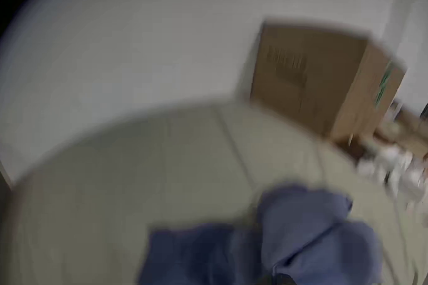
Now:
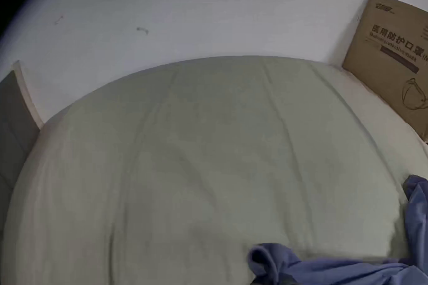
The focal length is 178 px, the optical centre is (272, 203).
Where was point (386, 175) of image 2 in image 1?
[244, 187]
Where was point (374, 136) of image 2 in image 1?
[245, 154]
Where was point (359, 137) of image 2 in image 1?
[226, 159]
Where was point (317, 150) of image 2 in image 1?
[177, 182]
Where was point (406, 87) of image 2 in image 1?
[301, 96]
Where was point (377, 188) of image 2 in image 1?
[228, 201]
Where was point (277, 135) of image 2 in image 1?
[151, 176]
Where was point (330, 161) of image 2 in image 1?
[186, 188]
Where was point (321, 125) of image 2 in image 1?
[190, 159]
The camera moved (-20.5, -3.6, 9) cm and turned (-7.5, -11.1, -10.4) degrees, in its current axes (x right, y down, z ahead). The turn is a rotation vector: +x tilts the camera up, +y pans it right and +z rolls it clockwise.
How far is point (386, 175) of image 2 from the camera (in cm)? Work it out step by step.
Same point in image 1: (244, 187)
Lens distortion: too large to triangulate
Depth ≈ 31.2 cm
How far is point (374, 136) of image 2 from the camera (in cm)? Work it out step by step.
Same point in image 1: (245, 154)
Lens distortion: too large to triangulate
Depth ≈ 37.8 cm
